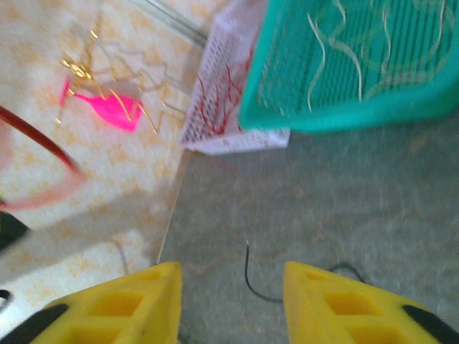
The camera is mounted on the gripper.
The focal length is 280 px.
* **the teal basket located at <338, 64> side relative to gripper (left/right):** right
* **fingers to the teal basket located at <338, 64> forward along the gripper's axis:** 371 millimetres
